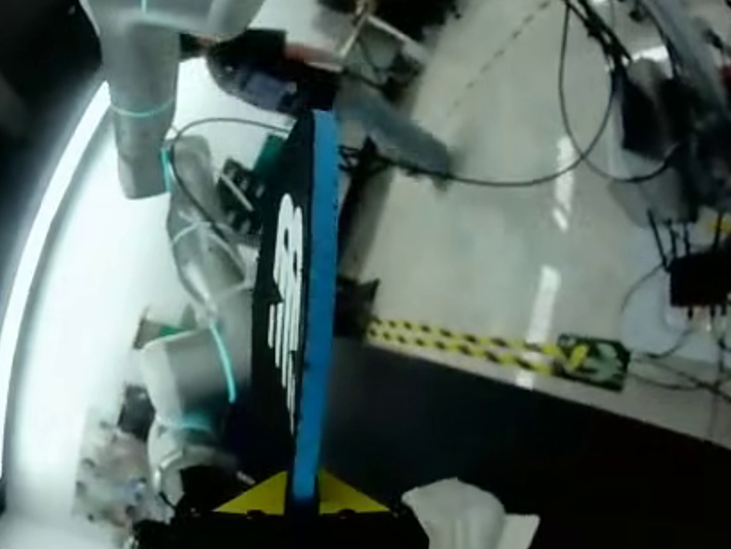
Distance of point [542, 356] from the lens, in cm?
118.6 cm.

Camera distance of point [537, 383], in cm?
115.2 cm.

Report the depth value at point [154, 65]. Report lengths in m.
0.350 m.

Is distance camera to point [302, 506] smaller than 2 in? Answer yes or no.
No.

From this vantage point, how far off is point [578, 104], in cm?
139.5 cm.

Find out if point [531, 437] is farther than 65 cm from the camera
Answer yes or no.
No.

